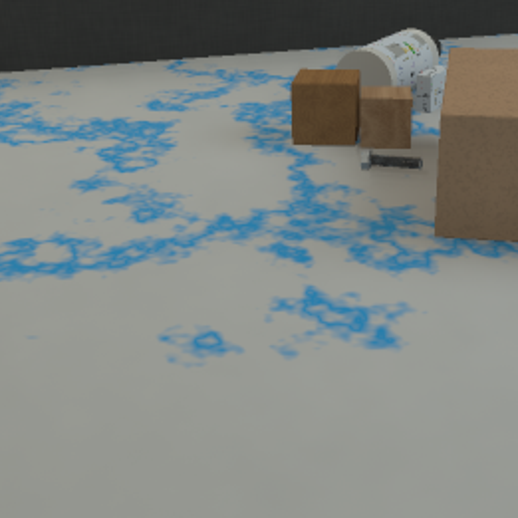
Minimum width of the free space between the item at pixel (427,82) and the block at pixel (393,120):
8 centimetres
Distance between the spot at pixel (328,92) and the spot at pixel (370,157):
8 centimetres
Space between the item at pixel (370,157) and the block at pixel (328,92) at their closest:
5 centimetres
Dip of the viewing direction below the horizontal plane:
25 deg
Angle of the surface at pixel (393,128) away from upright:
0 deg
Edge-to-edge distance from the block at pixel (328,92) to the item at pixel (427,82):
9 centimetres
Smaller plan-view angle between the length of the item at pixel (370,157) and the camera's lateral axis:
20 deg
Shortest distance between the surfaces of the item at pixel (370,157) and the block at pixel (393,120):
5 centimetres
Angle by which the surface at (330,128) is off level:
90 deg
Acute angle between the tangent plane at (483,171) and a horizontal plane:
90 deg
